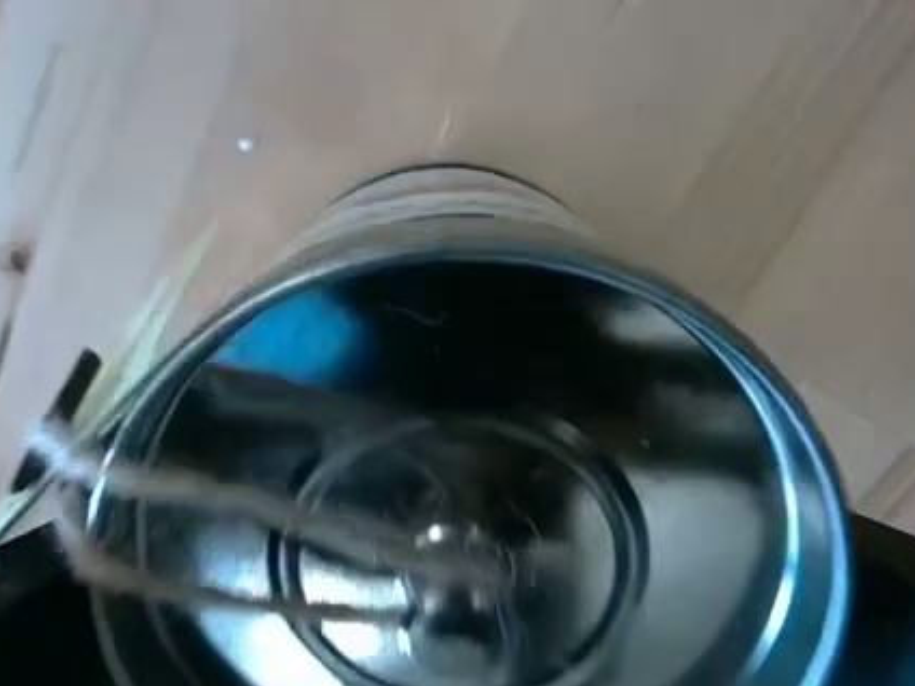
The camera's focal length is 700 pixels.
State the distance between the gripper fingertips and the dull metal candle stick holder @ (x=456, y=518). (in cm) about 3.4 cm
